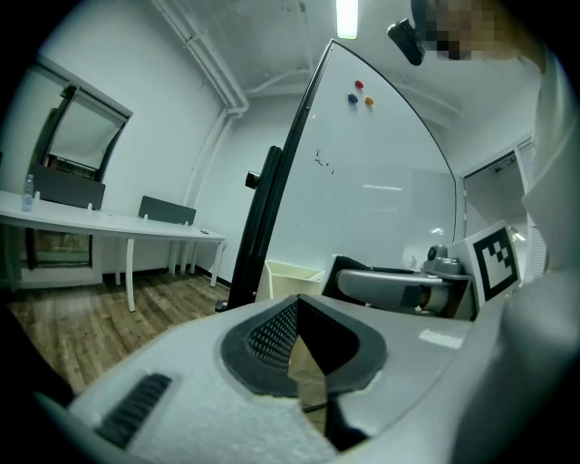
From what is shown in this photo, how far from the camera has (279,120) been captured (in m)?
1.811

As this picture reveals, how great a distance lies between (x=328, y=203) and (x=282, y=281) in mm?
150

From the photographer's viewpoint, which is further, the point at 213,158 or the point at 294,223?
the point at 213,158

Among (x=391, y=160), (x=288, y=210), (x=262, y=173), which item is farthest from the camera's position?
(x=391, y=160)

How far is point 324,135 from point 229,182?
1997mm

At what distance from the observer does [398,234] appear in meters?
0.309

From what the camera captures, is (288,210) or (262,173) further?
(288,210)

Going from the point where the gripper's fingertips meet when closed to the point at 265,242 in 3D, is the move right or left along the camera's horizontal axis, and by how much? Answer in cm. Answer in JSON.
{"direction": "left", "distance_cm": 4.9}

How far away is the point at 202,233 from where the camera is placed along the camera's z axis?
1521 mm

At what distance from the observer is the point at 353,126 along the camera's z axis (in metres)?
0.245

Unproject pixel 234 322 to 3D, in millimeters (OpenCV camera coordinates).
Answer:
(-34, 53, 66)

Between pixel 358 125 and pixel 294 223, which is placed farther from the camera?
pixel 358 125

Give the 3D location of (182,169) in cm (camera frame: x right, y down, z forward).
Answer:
(-153.4, -83.0, 150.3)

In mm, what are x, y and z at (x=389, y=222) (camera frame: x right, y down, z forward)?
(233, -17, 293)

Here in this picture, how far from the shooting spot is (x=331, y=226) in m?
0.235

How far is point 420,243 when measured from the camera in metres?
0.329

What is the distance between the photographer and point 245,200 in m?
1.833

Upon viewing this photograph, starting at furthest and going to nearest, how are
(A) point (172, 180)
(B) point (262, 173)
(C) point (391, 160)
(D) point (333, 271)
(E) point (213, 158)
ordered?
(E) point (213, 158) → (A) point (172, 180) → (C) point (391, 160) → (B) point (262, 173) → (D) point (333, 271)

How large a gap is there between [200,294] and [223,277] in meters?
0.444

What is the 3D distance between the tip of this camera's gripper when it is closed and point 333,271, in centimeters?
4.9

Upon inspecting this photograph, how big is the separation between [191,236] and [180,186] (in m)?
0.902

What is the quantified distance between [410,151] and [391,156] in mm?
157

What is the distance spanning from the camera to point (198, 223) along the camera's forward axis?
6.284 feet

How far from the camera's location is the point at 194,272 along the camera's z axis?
1.879 meters

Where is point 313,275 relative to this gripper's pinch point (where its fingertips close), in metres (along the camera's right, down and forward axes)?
(0.024, 0.023, 0.106)

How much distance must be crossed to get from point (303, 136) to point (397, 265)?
1.259ft

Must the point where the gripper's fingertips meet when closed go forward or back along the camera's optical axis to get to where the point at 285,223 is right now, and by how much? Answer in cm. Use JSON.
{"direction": "forward", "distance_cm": 9.8}
